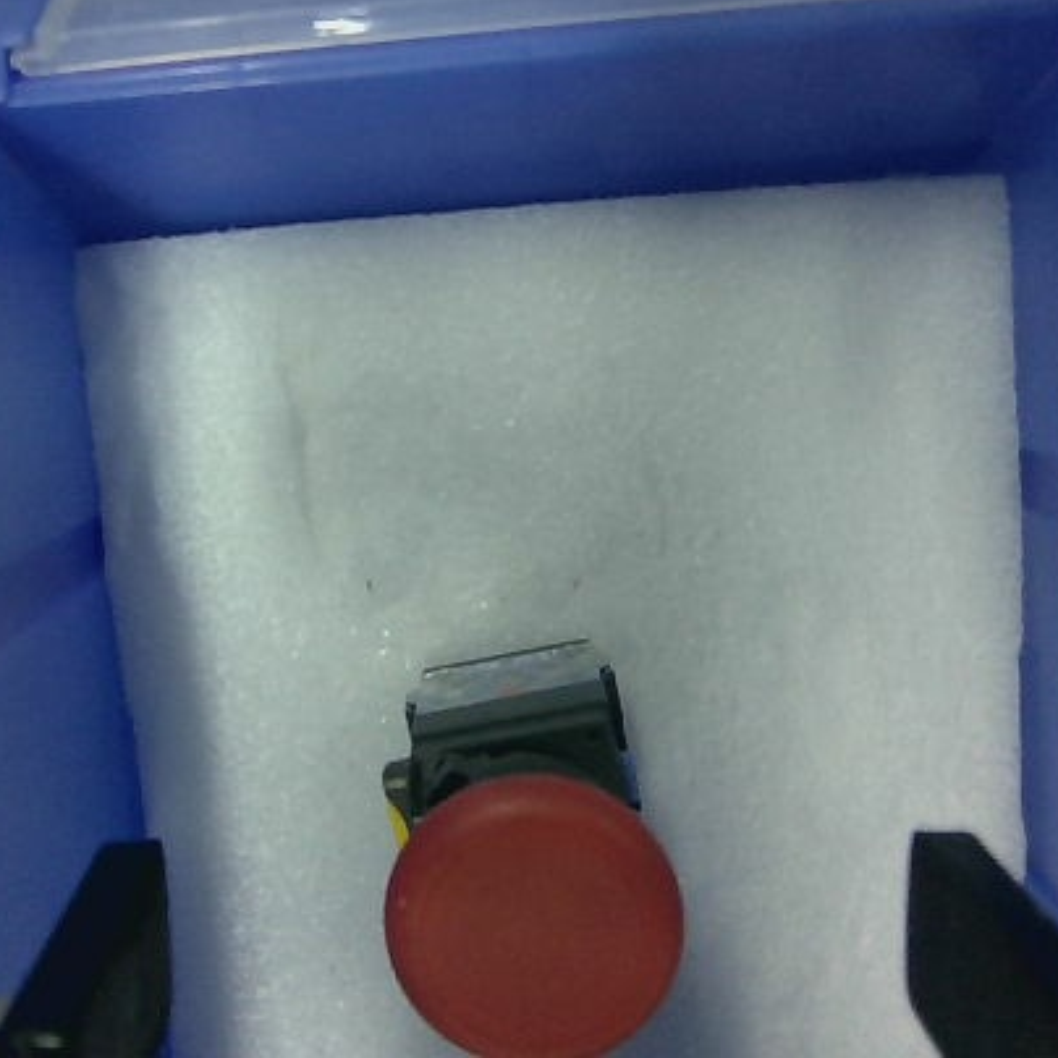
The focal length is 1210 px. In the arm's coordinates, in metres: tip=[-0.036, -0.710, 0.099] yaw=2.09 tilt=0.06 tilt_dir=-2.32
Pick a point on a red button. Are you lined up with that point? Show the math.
Red button: at (535, 902)
Where the gripper would land: (528, 869)
Gap right in the picture ≈ 0.000 m
Gap up in the picture ≈ 0.000 m
Picture right, in the arm's axes = (cos(yaw), sin(yaw)) = (cos(2.09), sin(2.09)) = (-0.496, 0.868)
Picture up, in the arm's axes = (-sin(yaw), cos(yaw)) = (-0.868, -0.496)
Move = gap right × picture right + gap up × picture up = 0.000 × (-0.496, 0.868) + 0.000 × (-0.868, -0.496) = (0.000, 0.000) m
Target = tip + move = (-0.036, -0.710) + (0.000, 0.000) = (-0.036, -0.710) m
Distance to move = √(0.000² + 0.000²) = 0.000 m
Lined up (within 0.02 m)? 0.000 < 0.02, so yes
